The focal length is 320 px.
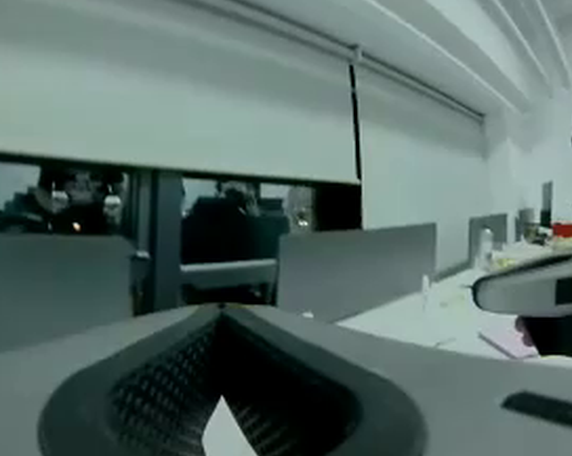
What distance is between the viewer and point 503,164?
236.6cm

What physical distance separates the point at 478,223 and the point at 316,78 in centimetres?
106.3

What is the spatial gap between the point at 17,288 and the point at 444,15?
1.930 meters

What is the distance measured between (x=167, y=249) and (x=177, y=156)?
26.9 centimetres

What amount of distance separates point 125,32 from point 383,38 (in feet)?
3.548

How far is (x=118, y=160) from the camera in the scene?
2.403 ft

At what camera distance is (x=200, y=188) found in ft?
3.097

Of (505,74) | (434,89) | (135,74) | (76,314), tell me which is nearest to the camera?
(76,314)

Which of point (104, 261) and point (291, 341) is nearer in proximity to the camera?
point (291, 341)

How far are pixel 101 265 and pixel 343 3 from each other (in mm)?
1153

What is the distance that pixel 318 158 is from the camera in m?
1.202

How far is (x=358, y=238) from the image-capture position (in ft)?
3.004

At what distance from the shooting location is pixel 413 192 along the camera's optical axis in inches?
65.32

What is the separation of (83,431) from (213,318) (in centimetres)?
6.6

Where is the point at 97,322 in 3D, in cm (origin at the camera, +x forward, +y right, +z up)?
(48.5, -30.9, -17.6)

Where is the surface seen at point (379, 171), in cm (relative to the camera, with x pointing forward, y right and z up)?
(146.2, 43.6, 25.0)

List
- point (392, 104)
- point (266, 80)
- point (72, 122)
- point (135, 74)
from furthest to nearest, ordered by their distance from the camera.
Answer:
point (392, 104) → point (266, 80) → point (135, 74) → point (72, 122)

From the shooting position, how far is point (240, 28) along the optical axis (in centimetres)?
94.1

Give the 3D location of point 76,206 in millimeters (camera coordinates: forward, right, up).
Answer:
(768, -579, 37)

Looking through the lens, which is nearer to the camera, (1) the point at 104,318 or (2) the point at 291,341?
(2) the point at 291,341

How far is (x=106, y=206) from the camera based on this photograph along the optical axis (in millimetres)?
821

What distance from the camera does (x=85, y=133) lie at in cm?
66.7
